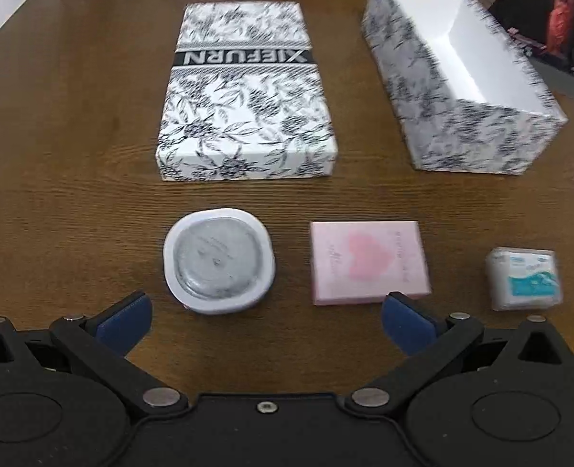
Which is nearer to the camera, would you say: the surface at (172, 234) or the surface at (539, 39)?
surface at (172, 234)
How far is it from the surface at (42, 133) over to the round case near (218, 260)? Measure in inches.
11.1
